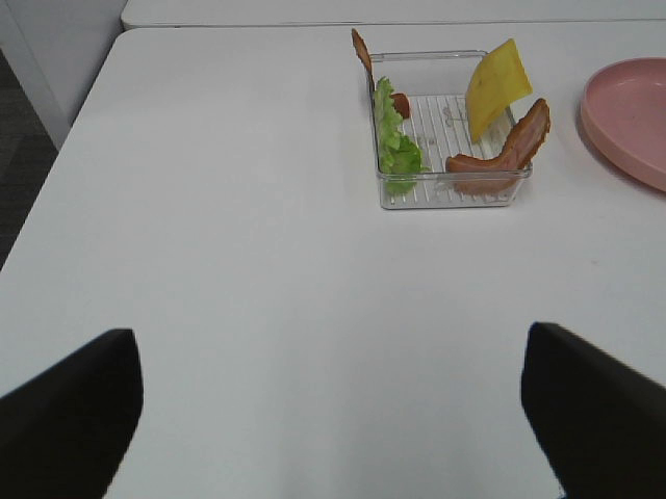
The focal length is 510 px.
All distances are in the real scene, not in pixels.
Straight-line distance, the spot at [301, 464] to the spot at [376, 315]: 12.2 cm.
Straight-line distance, the spot at [481, 155] to the spot at [298, 126]: 19.4 cm.
Straight-line distance, the spot at [588, 102] to the spot at [45, 248]: 54.9 cm.
From the look of it, the spot at [481, 155] is 52.3 cm from the camera.
The z-distance from the camera to the spot at [588, 102] is 54.7 cm.
Of the spot at [301, 464] and the spot at [45, 248], the more distant from the viewpoint is the spot at [45, 248].
The nearer to the camera, of the spot at [376, 315] and the spot at [298, 126], is the spot at [376, 315].
The spot at [178, 327] lies at roughly 39.6 cm from the camera.
